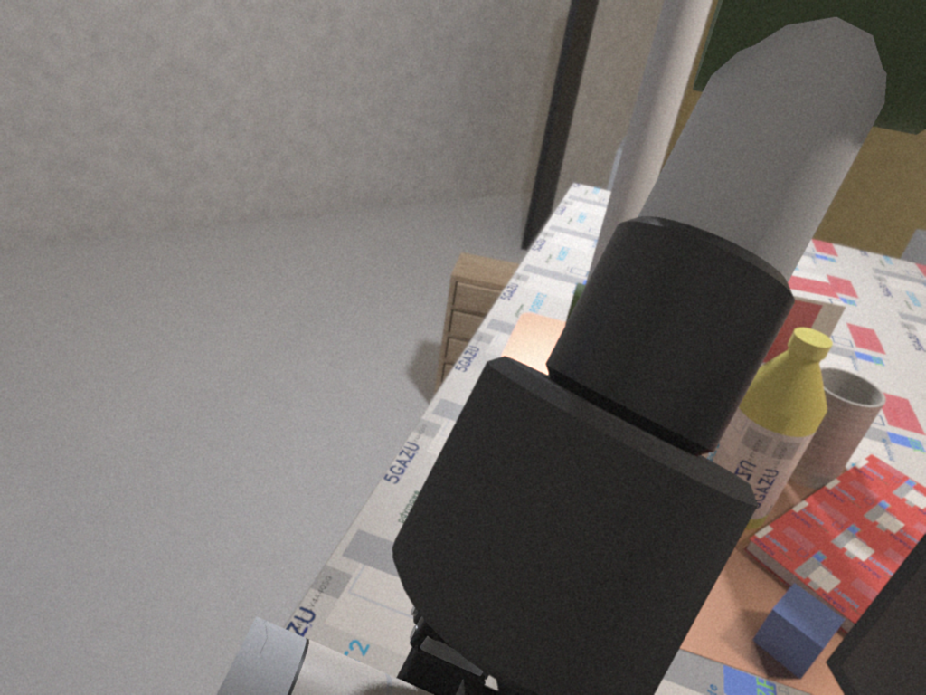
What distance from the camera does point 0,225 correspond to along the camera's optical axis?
8.131 feet

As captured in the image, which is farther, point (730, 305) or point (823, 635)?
point (823, 635)

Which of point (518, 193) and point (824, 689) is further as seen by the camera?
point (518, 193)

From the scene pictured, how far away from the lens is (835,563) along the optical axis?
1.813 ft

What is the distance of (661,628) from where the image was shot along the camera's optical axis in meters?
0.134

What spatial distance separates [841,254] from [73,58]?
2.596m

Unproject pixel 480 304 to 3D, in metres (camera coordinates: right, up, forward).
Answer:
(0.050, 0.123, 1.809)

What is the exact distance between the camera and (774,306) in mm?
143

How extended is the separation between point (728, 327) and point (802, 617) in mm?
433

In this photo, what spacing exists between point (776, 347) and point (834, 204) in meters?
3.800

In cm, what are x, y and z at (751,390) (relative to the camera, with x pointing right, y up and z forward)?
(24.6, -3.7, 54.3)

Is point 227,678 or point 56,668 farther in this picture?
point 56,668

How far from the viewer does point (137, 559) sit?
1.438m

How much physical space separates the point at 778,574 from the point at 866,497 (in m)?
0.161

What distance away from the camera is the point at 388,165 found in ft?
10.955

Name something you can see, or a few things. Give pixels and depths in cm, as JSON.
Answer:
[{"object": "mug", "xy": [838, 426], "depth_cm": 61.5}, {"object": "cube", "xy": [798, 630], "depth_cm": 46.1}]

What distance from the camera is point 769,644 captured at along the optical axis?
48.3 cm

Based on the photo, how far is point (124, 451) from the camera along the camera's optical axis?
170.9cm
